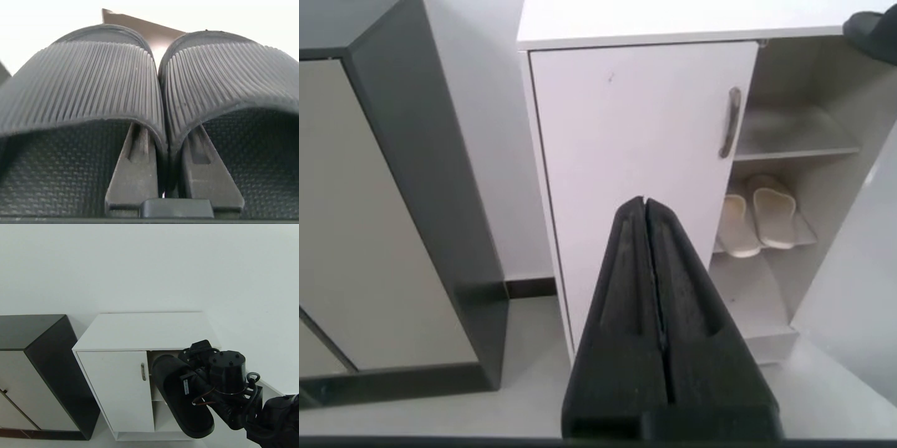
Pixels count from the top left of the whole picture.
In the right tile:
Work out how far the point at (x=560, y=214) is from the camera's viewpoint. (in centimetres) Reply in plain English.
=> The estimated depth of the point at (x=560, y=214) from the camera is 56.4 centimetres.
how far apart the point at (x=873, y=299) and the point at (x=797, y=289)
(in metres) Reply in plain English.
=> distance from the point at (x=873, y=299) to the point at (x=797, y=289) is roughly 0.163 metres
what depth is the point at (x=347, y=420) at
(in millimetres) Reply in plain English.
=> From the lens, the point at (x=347, y=420) is about 874 millimetres away.
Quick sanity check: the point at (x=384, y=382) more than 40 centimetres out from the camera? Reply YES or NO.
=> YES.
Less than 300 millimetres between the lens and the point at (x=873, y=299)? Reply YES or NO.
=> NO.
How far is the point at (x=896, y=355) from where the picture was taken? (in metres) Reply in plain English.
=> The range from the camera to the point at (x=896, y=355) is 0.669 metres.
